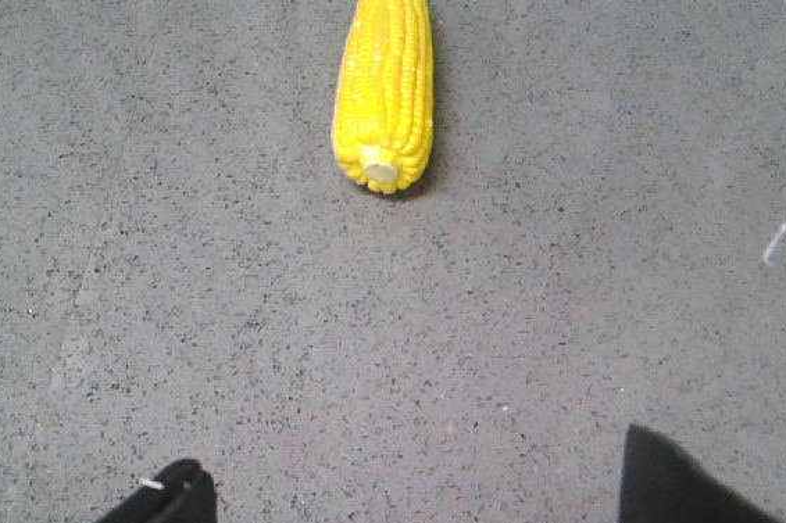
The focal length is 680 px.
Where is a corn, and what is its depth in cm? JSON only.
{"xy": [381, 132], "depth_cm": 33.0}
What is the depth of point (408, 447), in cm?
29.0
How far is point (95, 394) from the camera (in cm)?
30.0
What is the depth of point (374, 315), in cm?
32.5
